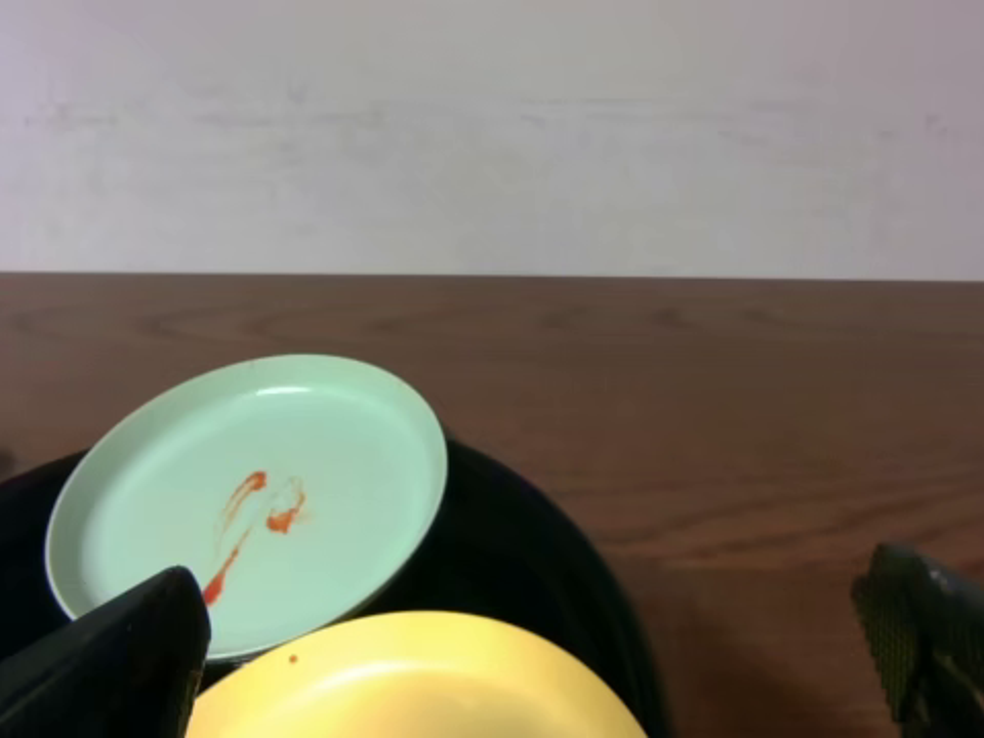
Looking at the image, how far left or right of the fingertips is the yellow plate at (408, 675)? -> 4.1 cm left
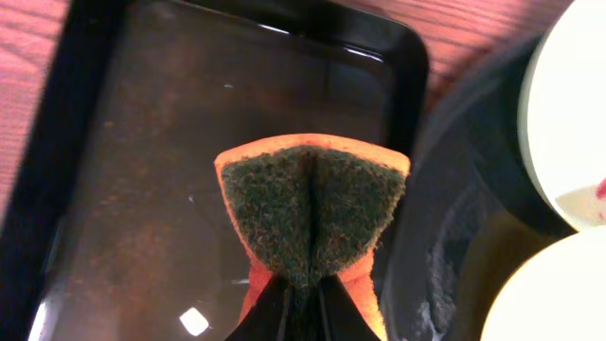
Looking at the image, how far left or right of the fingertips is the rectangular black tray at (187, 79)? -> 7.2 cm left
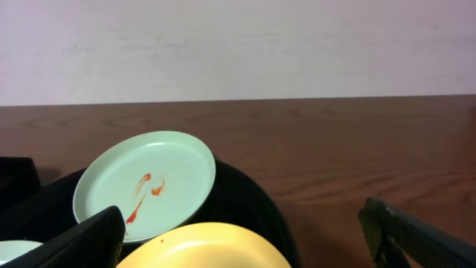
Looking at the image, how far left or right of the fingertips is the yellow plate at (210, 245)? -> 2.7 cm left
